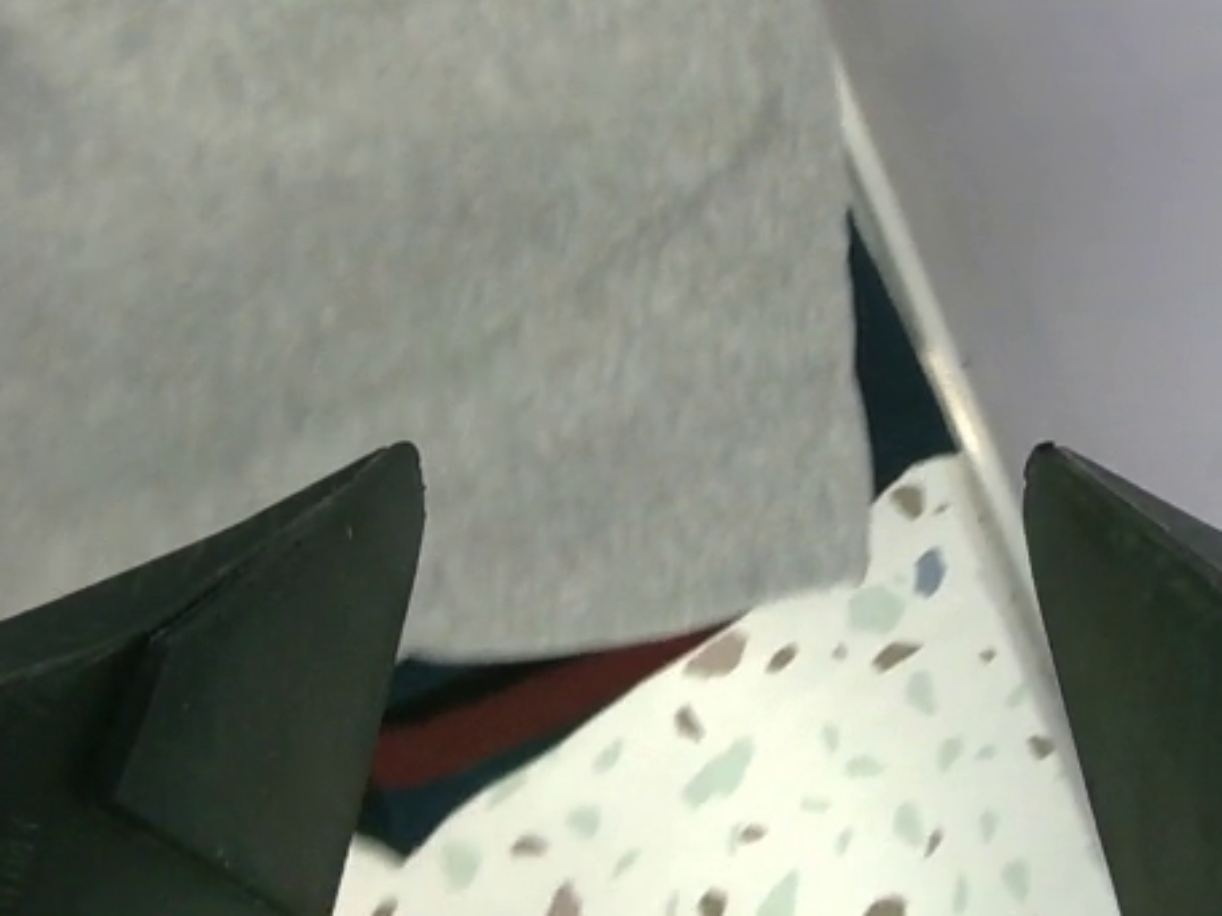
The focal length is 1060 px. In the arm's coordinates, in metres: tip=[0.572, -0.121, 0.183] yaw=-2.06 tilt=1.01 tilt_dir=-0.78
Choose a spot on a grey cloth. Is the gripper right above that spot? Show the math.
Grey cloth: at (235, 202)
Going straight down, the gripper lands at: (511, 450)
Gap right in the picture: about -0.066 m
Gap up in the picture: about 0.058 m
Picture right, in the arm's axes = (cos(yaw), sin(yaw)) = (cos(-2.06), sin(-2.06)) = (-0.470, -0.883)
Picture up, in the arm's axes = (-sin(yaw), cos(yaw)) = (0.883, -0.470)
Move = gap right * picture right + gap up * picture up = -0.066 * (-0.470, -0.883) + 0.058 * (0.883, -0.470) = (0.082, 0.031) m
Goal = tip + move = (0.572, -0.121) + (0.082, 0.031) = (0.654, -0.090) m
Distance to move = sqrt(0.082^2 + 0.031^2) = 0.088 m
Lined up (within 0.02 m)? 0.088 >= 0.02, so no
